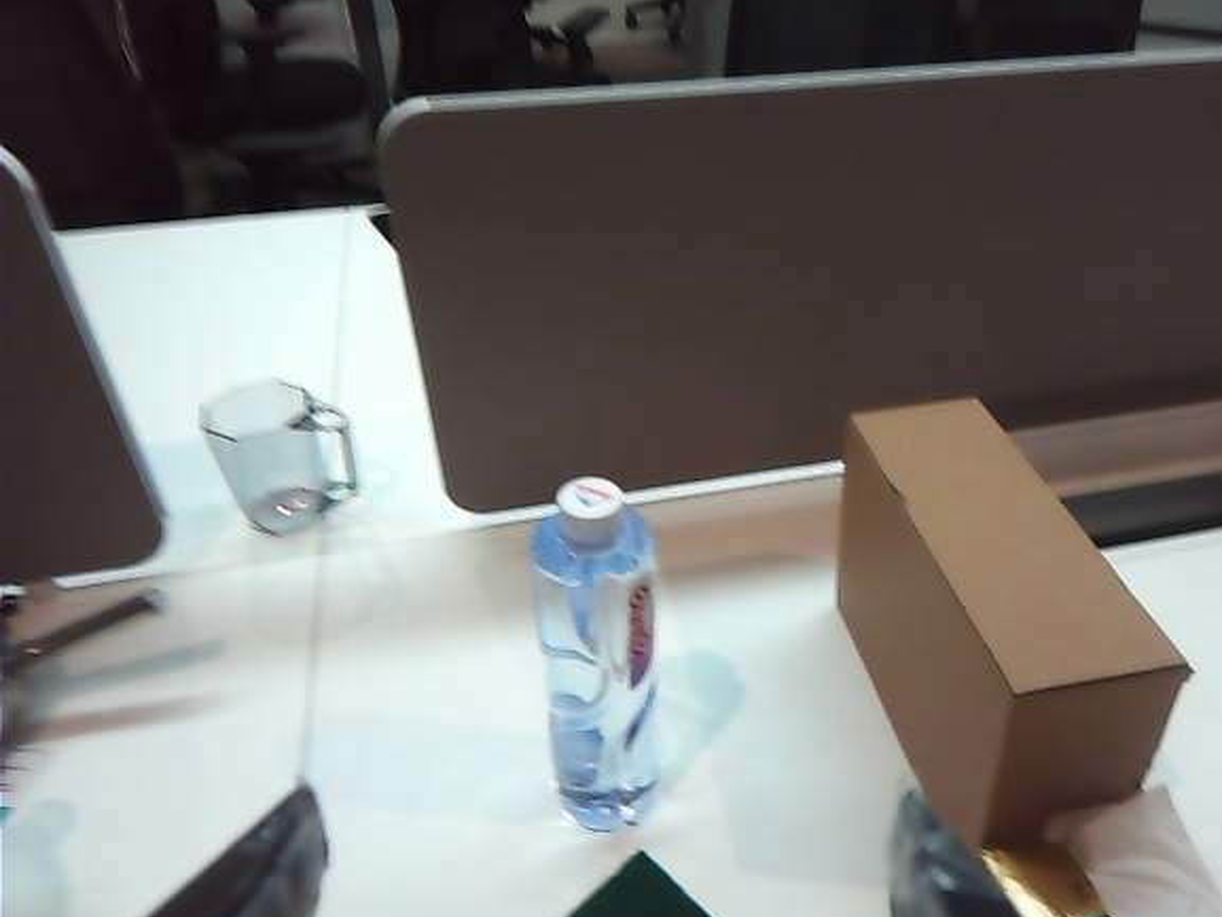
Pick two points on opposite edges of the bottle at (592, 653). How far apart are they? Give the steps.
Actual span ≈ 5.7 cm
Edges: (544, 654), (652, 652)
Span in the image = √((652 - 544)² + (654 - 652)²) = 108 px
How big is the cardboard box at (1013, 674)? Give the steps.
Actual span ≈ 24.8 cm
Edges: (846, 463), (1113, 800)
Span in the image = √((1113 - 846)² + (800 - 463)²) = 430 px
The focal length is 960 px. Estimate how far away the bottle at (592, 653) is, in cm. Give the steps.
Distance from the camera = focal length × actual span / span in the image = 960 × 5.7 / 108 = 50.7 cm
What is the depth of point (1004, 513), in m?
0.548
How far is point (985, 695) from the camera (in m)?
0.478
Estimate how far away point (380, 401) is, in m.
0.965
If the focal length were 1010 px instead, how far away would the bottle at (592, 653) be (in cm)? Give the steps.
Distance from the camera = focal length × actual span / span in the image = 1010 × 5.7 / 108 = 53.3 cm
